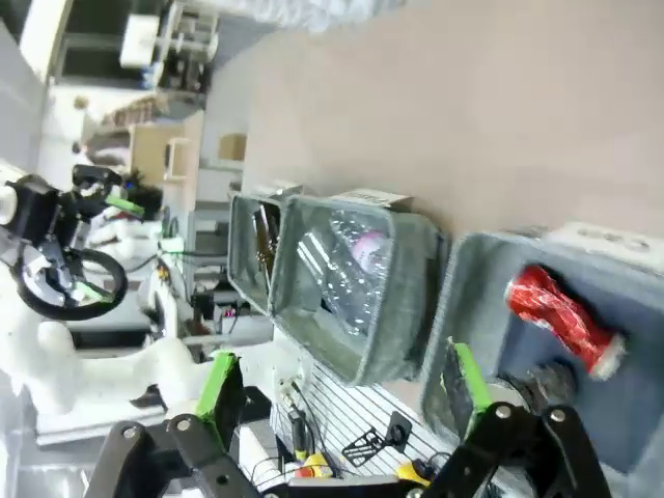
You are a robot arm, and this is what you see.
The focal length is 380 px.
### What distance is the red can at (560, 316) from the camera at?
I'd estimate 29.0 cm.

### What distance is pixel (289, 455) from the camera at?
I'd estimate 106.7 cm.

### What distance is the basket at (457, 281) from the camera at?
I'd estimate 35.3 cm.

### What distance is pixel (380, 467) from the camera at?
I'd estimate 75.1 cm.

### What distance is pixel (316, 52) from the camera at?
I'd estimate 71.1 cm.

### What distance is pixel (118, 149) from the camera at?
I'd estimate 411.7 cm.

